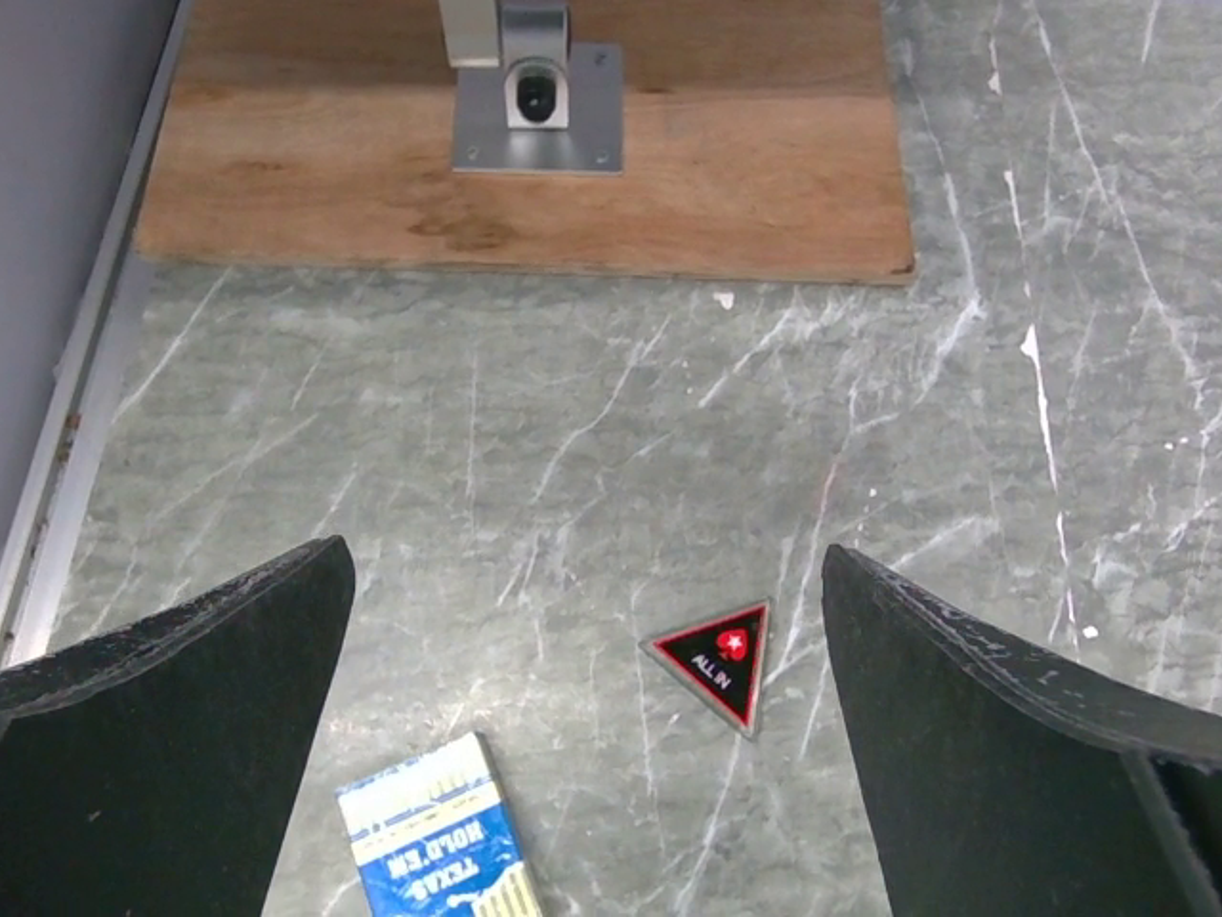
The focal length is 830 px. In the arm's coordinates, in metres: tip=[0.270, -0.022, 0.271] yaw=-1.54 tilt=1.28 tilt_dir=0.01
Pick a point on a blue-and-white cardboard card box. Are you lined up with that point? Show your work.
Blue-and-white cardboard card box: at (442, 864)
Going straight down, the gripper lands at: (566, 708)
Error right in the image ≈ -0.051 m
Error up in the image ≈ -0.065 m
Image right, in the arm's axes = (cos(yaw), sin(yaw)) = (cos(-1.54), sin(-1.54)) = (0.031, -1.000)
Image up, in the arm's axes = (-sin(yaw), cos(yaw)) = (1.000, 0.031)
Move = error right × image right + error up × image up = -0.051 × (0.031, -1.000) + (-0.065) × (1.000, 0.031) = (-0.067, 0.049) m
New position = tip + move = (0.270, -0.022) + (-0.067, 0.049) = (0.203, 0.027) m
Length of the move = √((-0.067)² + 0.049²) = 0.083 m
Lined up (within 0.02 m)? 0.083 ≥ 0.02, so no
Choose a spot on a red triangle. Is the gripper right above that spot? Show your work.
Red triangle: at (711, 654)
Going straight down, the gripper lands at: (566, 708)
Error right in the image ≈ 0.069 m
Error up in the image ≈ 0.026 m
Image right, in the arm's axes = (cos(yaw), sin(yaw)) = (cos(-1.54), sin(-1.54)) = (0.031, -1.000)
Image up, in the arm's axes = (-sin(yaw), cos(yaw)) = (1.000, 0.031)
Move = error right × image right + error up × image up = 0.069 × (0.031, -1.000) + 0.026 × (1.000, 0.031) = (0.028, -0.068) m
New position = tip + move = (0.270, -0.022) + (0.028, -0.068) = (0.298, -0.090) m
Length of the move = √(0.028² + (-0.068)²) = 0.074 m
Lined up (within 0.02 m)? 0.074 ≥ 0.02, so no
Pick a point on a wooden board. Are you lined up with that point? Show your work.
Wooden board: at (300, 170)
Going straight down, the gripper lands at: (566, 708)
Error right in the image ≈ -0.163 m
Error up in the image ≈ 0.294 m
Image right, in the arm's axes = (cos(yaw), sin(yaw)) = (cos(-1.54), sin(-1.54)) = (0.031, -1.000)
Image up, in the arm's axes = (-sin(yaw), cos(yaw)) = (1.000, 0.031)
Move = error right × image right + error up × image up = -0.163 × (0.031, -1.000) + 0.294 × (1.000, 0.031) = (0.289, 0.172) m
New position = tip + move = (0.270, -0.022) + (0.289, 0.172) = (0.559, 0.150) m
Length of the move = √(0.289² + 0.172²) = 0.336 m
Lined up (within 0.02 m)? 0.336 ≥ 0.02, so no
